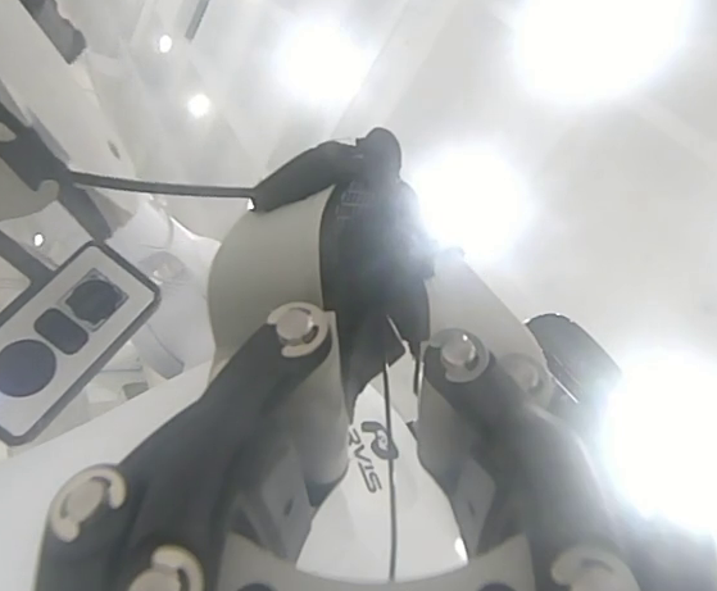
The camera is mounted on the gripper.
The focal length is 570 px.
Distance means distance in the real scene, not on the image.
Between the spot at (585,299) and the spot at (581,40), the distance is 1.81 m.
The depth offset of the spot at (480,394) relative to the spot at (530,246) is -4.06 m.
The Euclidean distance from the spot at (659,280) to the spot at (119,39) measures 6.41 m.
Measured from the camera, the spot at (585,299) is 3.98 m away.
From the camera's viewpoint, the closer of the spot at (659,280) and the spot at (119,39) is the spot at (659,280).
